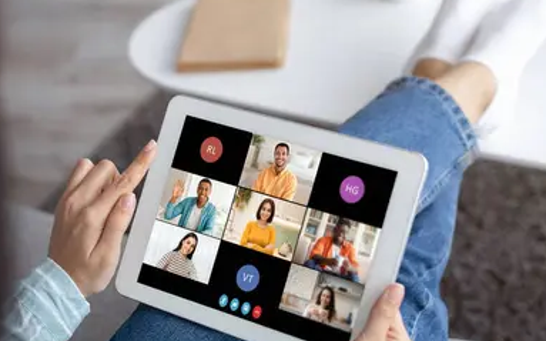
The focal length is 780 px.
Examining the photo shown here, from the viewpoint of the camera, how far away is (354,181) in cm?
78

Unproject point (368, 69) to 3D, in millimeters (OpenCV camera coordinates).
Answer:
(138, -146, 1139)

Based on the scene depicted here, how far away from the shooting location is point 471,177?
5.11ft

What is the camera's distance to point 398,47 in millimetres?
1176

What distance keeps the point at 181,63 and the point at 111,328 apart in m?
0.42

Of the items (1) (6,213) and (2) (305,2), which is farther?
(2) (305,2)

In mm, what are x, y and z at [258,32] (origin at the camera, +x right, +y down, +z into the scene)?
(-22, -208, 1183)

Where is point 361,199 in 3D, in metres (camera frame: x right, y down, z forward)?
(0.09, 0.03, 0.77)

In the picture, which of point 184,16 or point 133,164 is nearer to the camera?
point 133,164

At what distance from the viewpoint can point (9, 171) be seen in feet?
1.16

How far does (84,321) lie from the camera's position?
3.24ft

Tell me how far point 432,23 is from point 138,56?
46cm

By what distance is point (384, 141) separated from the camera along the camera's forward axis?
92cm

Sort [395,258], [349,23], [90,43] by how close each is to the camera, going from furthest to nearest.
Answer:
[90,43], [349,23], [395,258]

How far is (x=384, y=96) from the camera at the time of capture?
1011 millimetres

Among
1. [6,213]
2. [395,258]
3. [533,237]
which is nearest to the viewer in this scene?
[6,213]

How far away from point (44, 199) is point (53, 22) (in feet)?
2.15

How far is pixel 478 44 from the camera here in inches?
44.6

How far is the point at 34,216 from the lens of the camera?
1.15 m

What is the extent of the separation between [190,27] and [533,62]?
52 cm

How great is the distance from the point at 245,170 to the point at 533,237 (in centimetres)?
82

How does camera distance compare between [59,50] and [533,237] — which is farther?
[59,50]

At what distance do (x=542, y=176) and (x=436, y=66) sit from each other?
550mm
